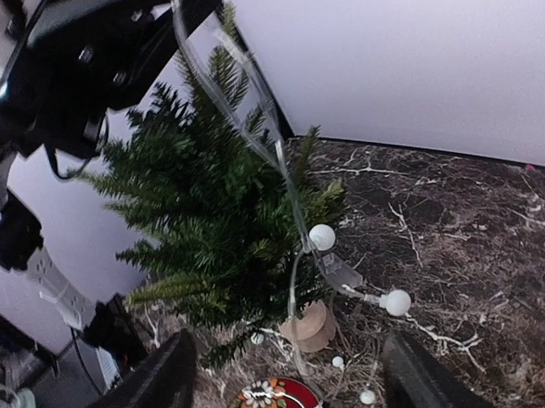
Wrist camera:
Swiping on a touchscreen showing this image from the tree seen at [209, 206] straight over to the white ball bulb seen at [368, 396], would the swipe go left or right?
right

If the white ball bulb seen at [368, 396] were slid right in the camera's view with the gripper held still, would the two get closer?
no

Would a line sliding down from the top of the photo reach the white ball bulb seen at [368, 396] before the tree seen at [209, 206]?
no

